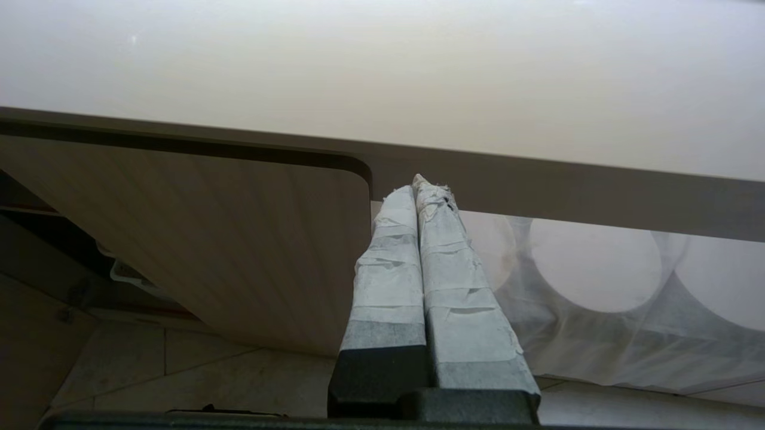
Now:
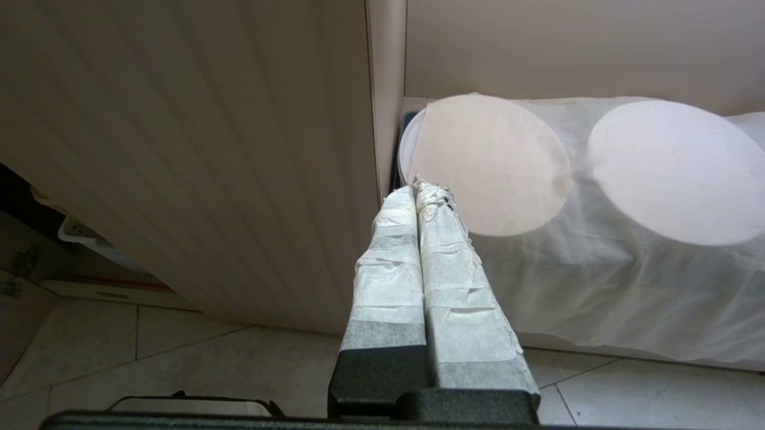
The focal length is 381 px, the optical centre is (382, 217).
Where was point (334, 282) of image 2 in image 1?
[337, 326]
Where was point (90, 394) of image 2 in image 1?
[127, 404]
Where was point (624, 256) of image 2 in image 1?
[549, 317]
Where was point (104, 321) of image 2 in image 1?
[136, 341]
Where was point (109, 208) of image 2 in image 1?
[179, 277]
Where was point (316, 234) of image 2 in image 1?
[328, 300]
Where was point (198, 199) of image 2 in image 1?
[248, 278]
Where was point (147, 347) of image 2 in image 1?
[174, 365]
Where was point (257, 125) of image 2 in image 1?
[301, 252]
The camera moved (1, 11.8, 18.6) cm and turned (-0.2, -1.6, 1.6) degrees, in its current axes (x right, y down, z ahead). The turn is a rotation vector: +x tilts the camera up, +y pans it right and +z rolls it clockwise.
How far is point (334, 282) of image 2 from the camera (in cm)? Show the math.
In image 1: (337, 326)
Lens distortion: small
Without the rotation = (337, 326) rotated by (0.2, 1.6, -1.6) degrees = (351, 325)
Disparity in y = 325 - 282 = 43 px
Pixels from centre = 325 - 217 = 108 px
Depth = (focal length × move down - pixels from centre × move ahead) / disparity = (381 × 11.8 - 108 × 18.6) / 43 = (4495.8 - 2008.8) / 43 = 2487 / 43 = 57.8 cm
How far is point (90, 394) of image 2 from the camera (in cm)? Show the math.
In image 1: (127, 404)
Lens distortion: small
Without the rotation = (127, 404) rotated by (0.2, 1.6, -1.6) degrees = (148, 406)
Disparity in x = 148 - 90 = 58 px
Pixels from centre = 148 - 382 = -234 px
Depth = (focal length × move right - pixels from centre × move ahead) / disparity = (381 × 1 - (-234) × 18.6) / 58 = (381 - (-4352.4)) / 58 = 4733.4 / 58 = 81.6 cm
